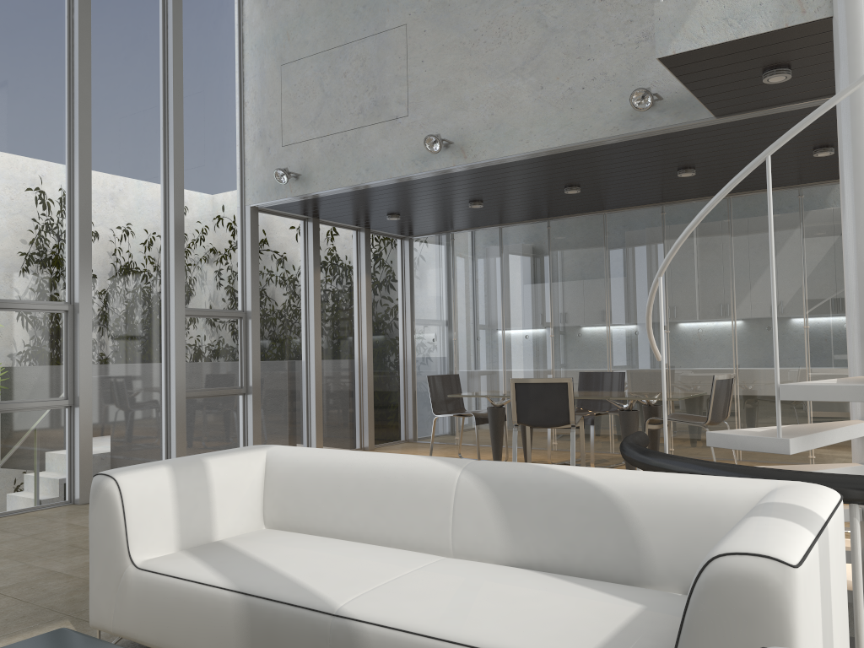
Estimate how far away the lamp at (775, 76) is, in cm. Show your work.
Opposite edges: (762, 77), (791, 73)
Physical size: about 16.8 cm
Size in pixels = sqrt((791 - 762)^2 + (77 - 73)^2) = 29 px
Focal length: about 750 px
Depth = focal length * physical size / size in pixels = 750 * 16.8 / 29 = 434.5 cm
